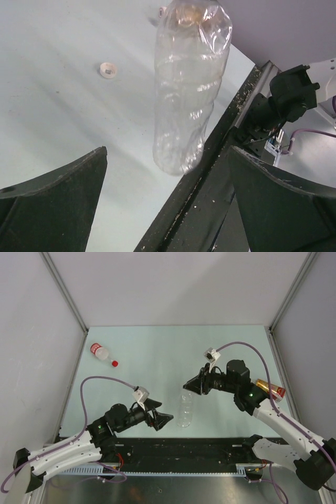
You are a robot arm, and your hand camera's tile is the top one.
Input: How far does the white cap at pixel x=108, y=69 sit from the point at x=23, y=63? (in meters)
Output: The distance is about 0.14 m.
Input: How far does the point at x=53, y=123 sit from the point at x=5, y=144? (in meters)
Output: The distance is about 0.06 m.
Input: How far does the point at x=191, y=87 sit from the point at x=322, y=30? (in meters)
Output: The distance is about 0.61 m.
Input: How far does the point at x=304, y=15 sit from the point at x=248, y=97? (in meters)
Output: The distance is about 0.29 m.
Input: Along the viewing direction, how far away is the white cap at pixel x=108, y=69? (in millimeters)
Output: 394 mm from the camera.
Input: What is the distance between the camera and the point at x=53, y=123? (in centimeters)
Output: It's about 31 cm away.
